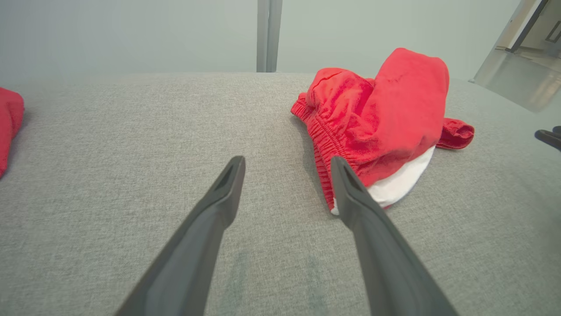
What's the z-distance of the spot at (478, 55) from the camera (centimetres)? Roughly 90.6 cm.
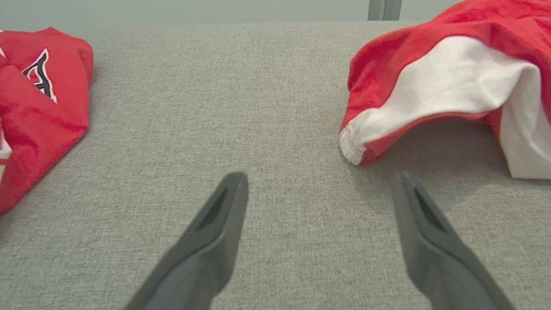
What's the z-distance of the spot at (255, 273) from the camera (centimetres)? Roughly 17.5 cm.
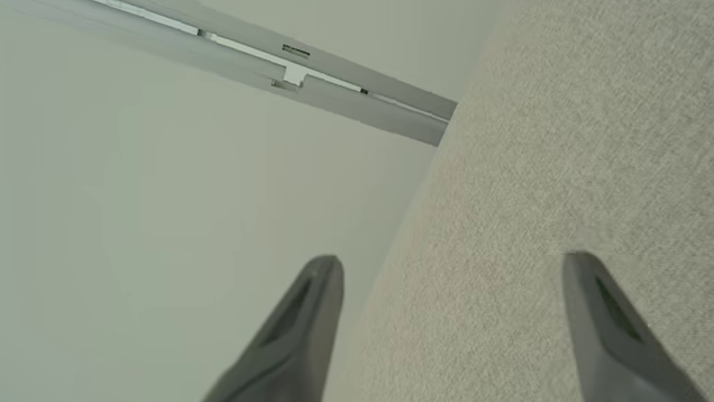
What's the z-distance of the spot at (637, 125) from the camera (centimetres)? Roughly 20.6 cm.
